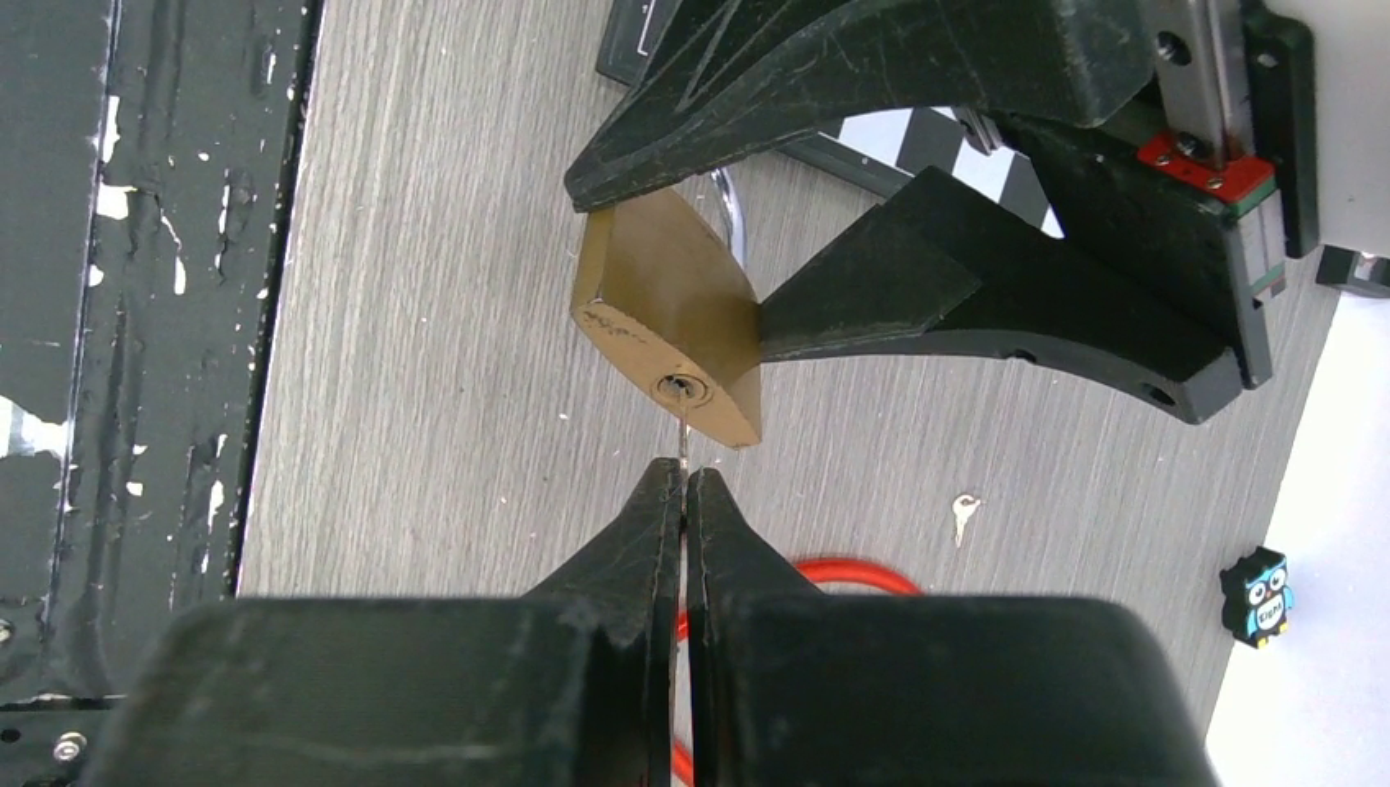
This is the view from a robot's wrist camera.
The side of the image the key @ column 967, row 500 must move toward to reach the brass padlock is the left.
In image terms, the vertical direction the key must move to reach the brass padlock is up.
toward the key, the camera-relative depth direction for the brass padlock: farther
